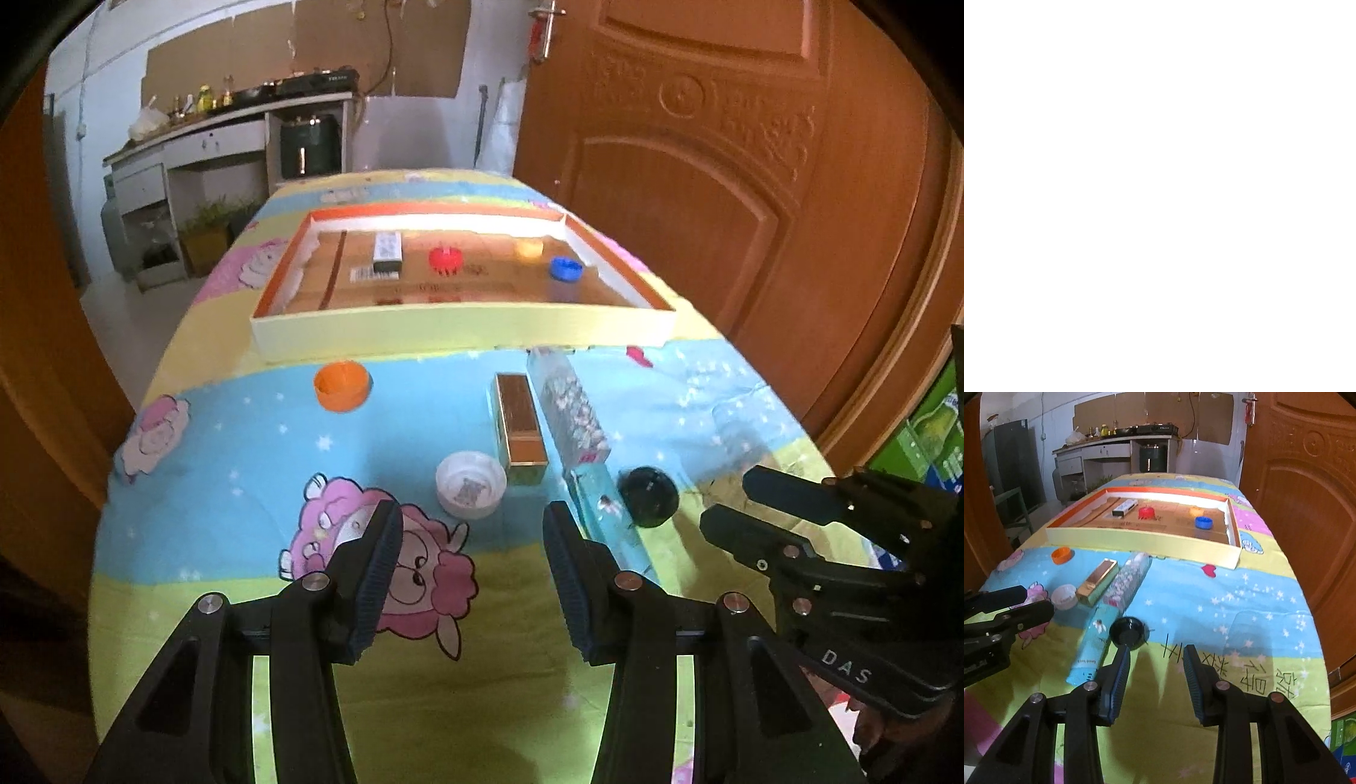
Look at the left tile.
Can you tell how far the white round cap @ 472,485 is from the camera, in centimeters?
16 cm

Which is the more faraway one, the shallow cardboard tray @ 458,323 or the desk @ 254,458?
the shallow cardboard tray

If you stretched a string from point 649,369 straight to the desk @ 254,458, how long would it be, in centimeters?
26 cm

